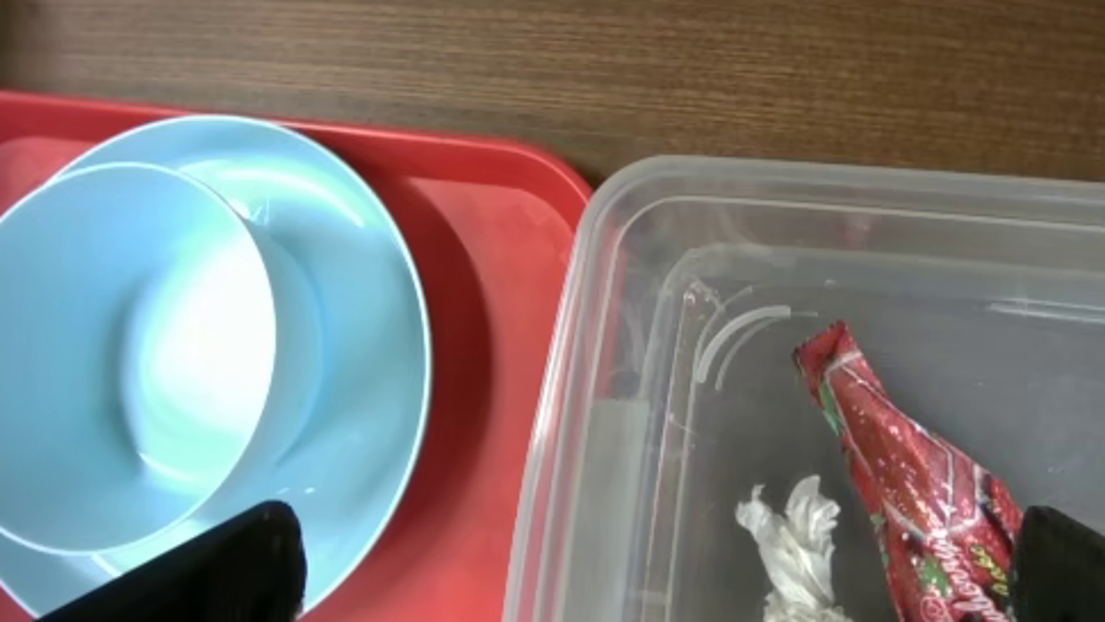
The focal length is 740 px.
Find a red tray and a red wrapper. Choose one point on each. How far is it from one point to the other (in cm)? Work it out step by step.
Red tray: at (484, 199), depth: about 26.6 cm
Red wrapper: at (939, 502), depth: about 21.4 cm
Offset in the image plane: about 17.1 cm
Depth offset = 26.6 - 21.4 = 5.2 cm
Distance = sqrt(offset in the image plane^2 + depth offset^2) = sqrt(17.1^2 + 5.2^2) = 17.9 cm
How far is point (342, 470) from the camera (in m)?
0.251
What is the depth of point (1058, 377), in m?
0.230
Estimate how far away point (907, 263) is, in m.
0.235
